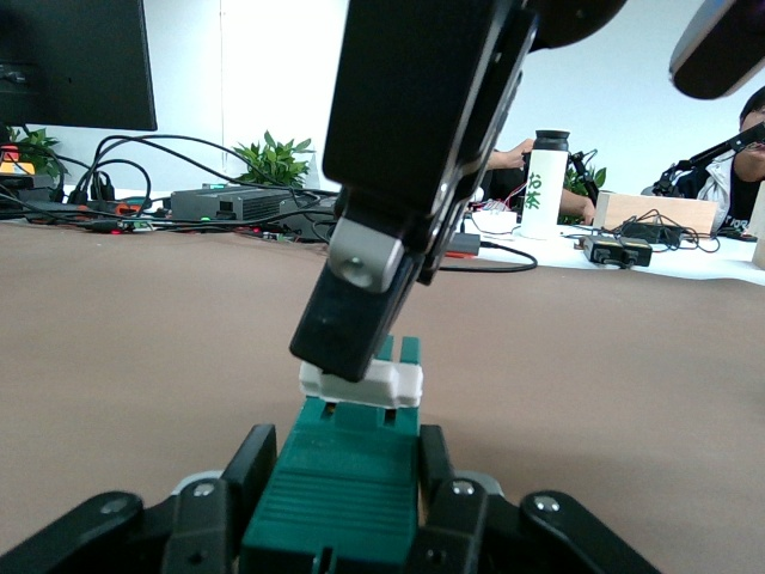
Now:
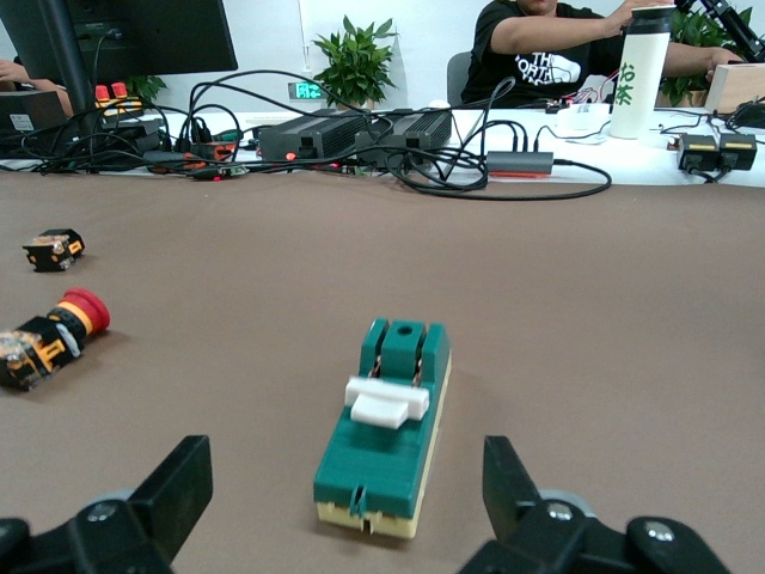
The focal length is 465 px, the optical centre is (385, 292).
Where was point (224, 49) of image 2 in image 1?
[145, 107]
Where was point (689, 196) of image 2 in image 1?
[610, 277]
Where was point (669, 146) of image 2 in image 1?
[576, 246]
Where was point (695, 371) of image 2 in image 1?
[688, 416]
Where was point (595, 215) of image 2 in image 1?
[531, 285]
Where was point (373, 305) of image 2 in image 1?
hidden
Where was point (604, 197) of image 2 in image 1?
[534, 274]
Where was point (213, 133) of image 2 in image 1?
[117, 195]
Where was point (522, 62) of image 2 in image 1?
hidden
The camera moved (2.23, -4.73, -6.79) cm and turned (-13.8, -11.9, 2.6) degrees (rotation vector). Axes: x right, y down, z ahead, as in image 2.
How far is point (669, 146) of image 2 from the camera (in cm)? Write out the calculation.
In image 1: (576, 246)
Lens distortion: small
Without the rotation = (576, 246) rotated by (13.8, 11.9, -2.6) degrees = (713, 101)
Shift in y = 101 - 146 = -45 px
Pixels from centre = 101 - 292 = -191 px
Depth = (focal length * move down - pixels from centre * move ahead) / shift = (465 * (-4.73) - (-191) * (-6.79)) / (-45) = (-2199.45 - 1296.89) / (-45) = -3496.34 / (-45) = 77.7 cm
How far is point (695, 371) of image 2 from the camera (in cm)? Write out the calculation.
In image 1: (688, 416)
Lens distortion: small
Without the rotation = (688, 416) rotated by (13.8, 11.9, -2.6) degrees = (839, 294)
Shift in x = 839 - 695 = 144 px
Pixels from centre = 839 - 385 = 454 px
Depth = (focal length * move right - pixels from centre * move ahead) / shift = (465 * 2.23 - 454 * (-6.79)) / 144 = (1036.95 - (-3082.66)) / 144 = 4119.61 / 144 = 28.6 cm
